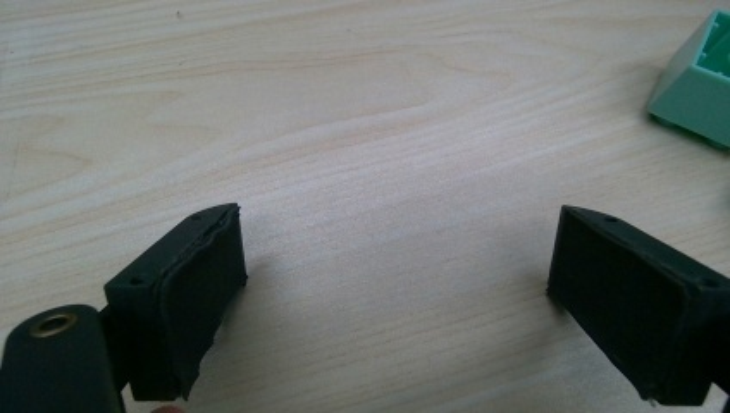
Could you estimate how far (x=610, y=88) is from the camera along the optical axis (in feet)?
0.44

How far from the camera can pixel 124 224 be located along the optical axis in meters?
0.11

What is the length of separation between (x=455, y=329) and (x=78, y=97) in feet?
0.49

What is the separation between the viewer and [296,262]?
0.10 m

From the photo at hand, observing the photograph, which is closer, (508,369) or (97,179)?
(508,369)

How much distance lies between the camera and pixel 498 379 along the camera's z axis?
8.9 centimetres

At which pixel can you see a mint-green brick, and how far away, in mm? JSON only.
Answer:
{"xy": [701, 85], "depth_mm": 108}

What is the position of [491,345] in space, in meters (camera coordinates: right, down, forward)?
(0.031, 0.034, 0.093)

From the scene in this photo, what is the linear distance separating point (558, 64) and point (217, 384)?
15.2 cm

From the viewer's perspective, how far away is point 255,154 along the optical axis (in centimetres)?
12.0

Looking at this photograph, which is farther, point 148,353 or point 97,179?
point 97,179

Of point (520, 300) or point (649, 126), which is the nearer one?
point (520, 300)

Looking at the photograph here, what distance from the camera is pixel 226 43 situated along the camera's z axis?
14.5 cm

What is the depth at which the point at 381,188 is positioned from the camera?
11.4 centimetres

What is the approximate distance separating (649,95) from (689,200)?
0.140 ft

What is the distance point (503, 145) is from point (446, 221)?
0.113 feet

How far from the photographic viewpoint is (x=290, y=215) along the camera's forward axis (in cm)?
11.0

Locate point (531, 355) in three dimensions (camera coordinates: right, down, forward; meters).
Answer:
(0.041, 0.036, 0.091)
